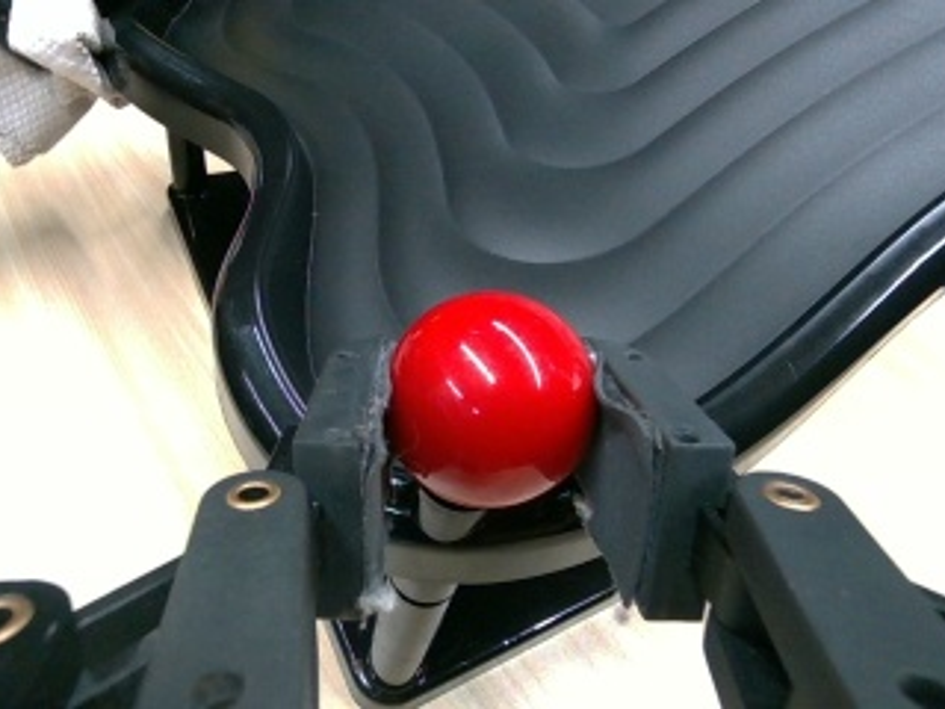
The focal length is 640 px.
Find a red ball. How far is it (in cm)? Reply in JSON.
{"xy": [491, 370], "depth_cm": 8.8}
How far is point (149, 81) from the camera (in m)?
0.213
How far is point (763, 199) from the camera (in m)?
0.148
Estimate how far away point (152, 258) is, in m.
0.306
